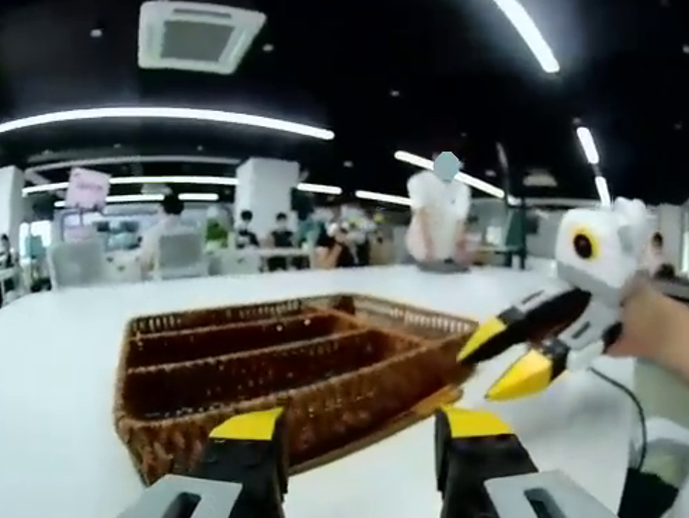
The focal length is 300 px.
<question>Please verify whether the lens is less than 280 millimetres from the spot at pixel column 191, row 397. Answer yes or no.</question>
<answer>yes</answer>
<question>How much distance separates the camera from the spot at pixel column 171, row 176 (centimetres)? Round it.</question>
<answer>approximately 397 centimetres</answer>
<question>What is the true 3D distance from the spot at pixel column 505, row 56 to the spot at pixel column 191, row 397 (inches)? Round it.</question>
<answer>approximately 124 inches</answer>
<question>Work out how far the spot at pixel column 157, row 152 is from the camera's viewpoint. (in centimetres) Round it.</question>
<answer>approximately 329 centimetres</answer>
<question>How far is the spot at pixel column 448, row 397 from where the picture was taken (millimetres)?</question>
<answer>approximately 230 millimetres</answer>
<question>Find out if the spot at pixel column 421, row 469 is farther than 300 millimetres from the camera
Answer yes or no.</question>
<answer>no</answer>
